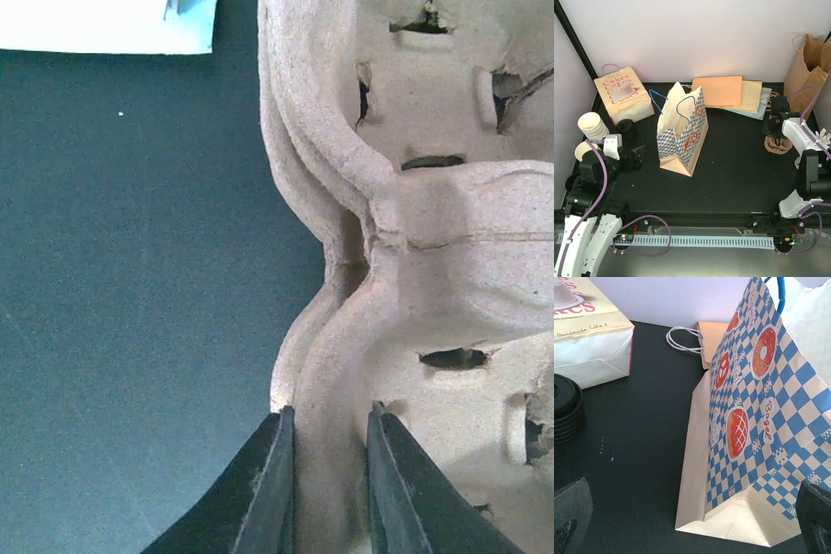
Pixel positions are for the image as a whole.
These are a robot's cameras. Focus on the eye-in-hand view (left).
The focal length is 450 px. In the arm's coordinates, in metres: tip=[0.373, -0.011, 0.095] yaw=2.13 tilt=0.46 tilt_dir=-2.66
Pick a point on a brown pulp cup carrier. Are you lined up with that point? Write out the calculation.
Brown pulp cup carrier: at (473, 289)
Going straight down, the gripper lands at: (331, 435)
Gap right in the picture ≈ 0.029 m
Gap up in the picture ≈ 0.031 m
Picture right, in the arm's axes = (cos(yaw), sin(yaw)) = (cos(2.13), sin(2.13)) = (-0.531, 0.848)
Picture up, in the arm's axes = (-sin(yaw), cos(yaw)) = (-0.848, -0.531)
Move = gap right * picture right + gap up * picture up = 0.029 * (-0.531, 0.848) + 0.031 * (-0.848, -0.531) = (-0.042, 0.008) m
Target = tip + move = (0.373, -0.011) + (-0.042, 0.008) = (0.331, -0.003) m
Distance to move = sqrt((-0.042)^2 + 0.008^2) = 0.043 m
Lined up (within 0.02 m)? 0.043 >= 0.02, so no
